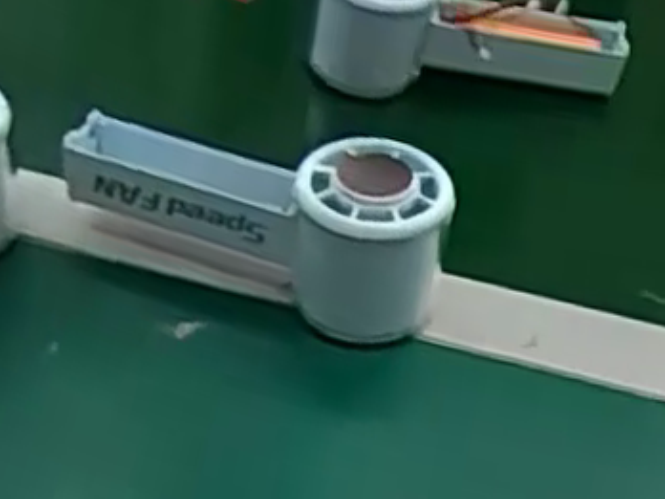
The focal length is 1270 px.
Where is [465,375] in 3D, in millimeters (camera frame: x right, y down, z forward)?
(50, 48, 477)

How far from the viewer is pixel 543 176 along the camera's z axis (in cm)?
86.1

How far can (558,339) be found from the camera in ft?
1.612

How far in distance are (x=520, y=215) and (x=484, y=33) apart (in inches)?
11.45

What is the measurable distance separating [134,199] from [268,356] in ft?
0.272

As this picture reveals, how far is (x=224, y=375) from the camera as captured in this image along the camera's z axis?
47.4 cm

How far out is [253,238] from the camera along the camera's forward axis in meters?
0.493

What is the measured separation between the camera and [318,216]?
0.455m

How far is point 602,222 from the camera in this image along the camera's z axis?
86.4 cm

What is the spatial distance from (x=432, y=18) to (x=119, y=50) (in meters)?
0.423

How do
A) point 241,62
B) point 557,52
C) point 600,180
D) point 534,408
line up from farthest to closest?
point 241,62, point 600,180, point 557,52, point 534,408

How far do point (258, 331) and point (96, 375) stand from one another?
63mm

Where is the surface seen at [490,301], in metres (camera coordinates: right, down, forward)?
(0.063, 0.021, 0.507)

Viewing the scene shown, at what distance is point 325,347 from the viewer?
1.584ft

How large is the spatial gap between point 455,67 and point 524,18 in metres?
0.042

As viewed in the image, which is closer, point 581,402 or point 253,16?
point 581,402

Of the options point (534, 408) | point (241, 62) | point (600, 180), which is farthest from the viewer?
point (241, 62)

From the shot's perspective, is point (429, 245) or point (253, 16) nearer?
point (429, 245)

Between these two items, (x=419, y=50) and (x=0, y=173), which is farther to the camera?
(x=419, y=50)

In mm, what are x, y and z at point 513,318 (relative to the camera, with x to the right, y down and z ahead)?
(71, 27, 497)

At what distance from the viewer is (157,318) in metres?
0.494

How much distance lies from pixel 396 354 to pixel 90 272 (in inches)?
4.98

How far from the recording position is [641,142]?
0.826 meters
